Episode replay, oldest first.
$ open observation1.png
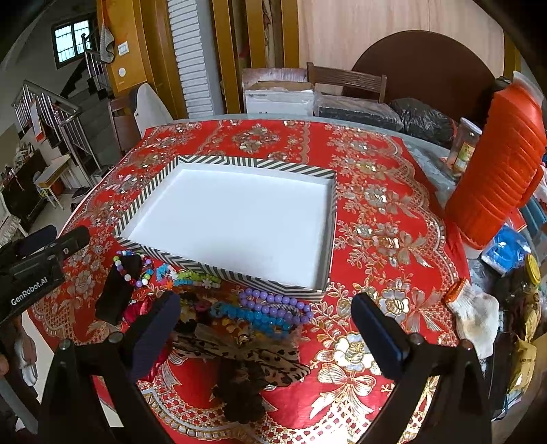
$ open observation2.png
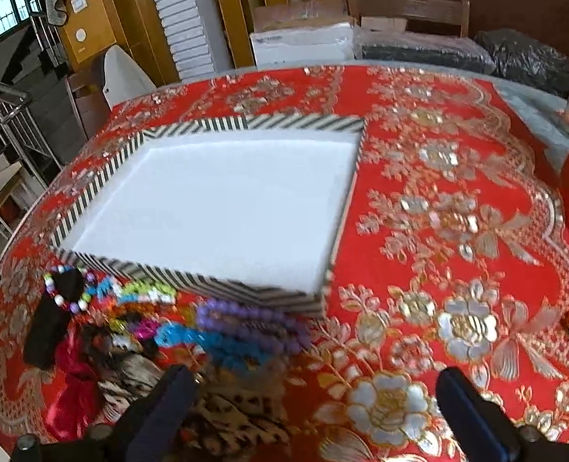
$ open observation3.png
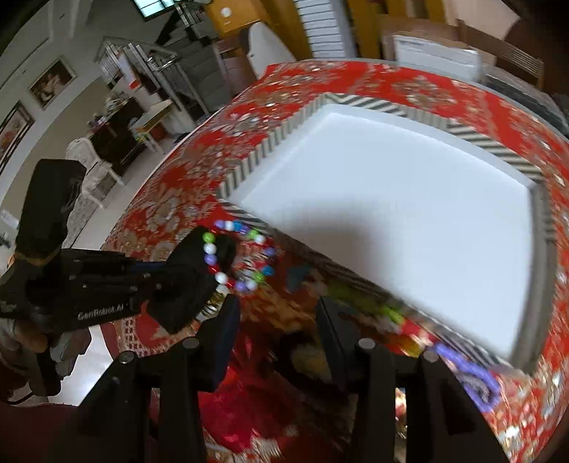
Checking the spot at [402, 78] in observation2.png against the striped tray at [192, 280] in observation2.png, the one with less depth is the striped tray at [192, 280] in observation2.png.
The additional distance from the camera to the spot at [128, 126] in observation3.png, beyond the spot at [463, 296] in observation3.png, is ninety inches.
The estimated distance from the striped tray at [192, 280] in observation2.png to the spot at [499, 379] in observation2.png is nine inches.
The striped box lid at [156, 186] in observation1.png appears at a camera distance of fourteen inches.
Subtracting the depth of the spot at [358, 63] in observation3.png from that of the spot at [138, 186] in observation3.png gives sixty-eight inches.
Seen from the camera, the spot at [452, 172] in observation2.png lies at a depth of eleven inches.
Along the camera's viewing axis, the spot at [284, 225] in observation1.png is twelve inches out.
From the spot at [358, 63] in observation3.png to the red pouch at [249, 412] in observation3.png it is twenty-five inches.
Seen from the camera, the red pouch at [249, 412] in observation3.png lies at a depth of five inches.
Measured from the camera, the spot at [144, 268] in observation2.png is nine inches away.
